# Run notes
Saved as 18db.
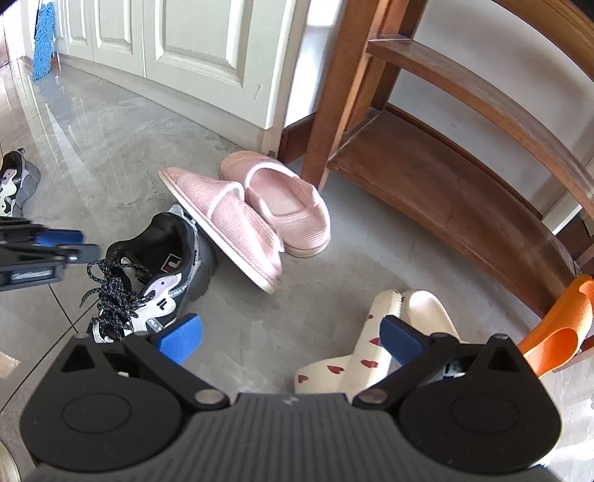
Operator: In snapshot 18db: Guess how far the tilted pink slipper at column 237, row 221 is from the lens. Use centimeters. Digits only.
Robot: 30.2
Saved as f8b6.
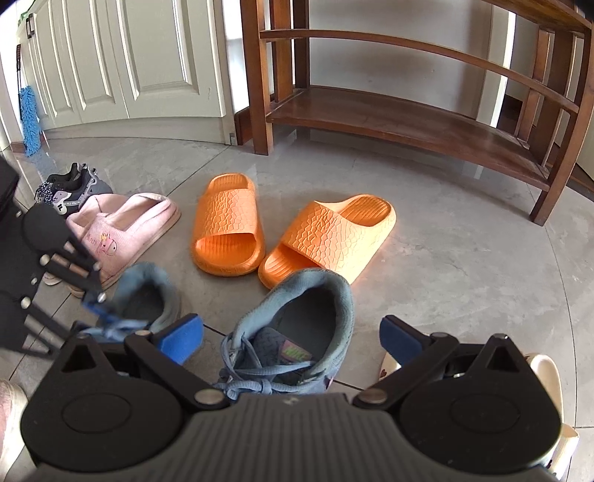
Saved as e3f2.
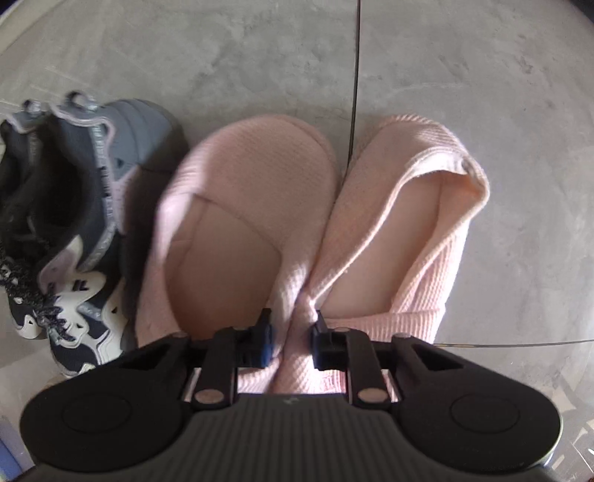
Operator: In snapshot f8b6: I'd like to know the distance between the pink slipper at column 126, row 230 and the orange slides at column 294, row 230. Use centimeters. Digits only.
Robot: 25.9
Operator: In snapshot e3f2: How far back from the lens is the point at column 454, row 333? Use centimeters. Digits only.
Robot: 17.5
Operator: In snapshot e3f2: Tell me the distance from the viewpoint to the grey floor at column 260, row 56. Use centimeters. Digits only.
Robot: 16.1
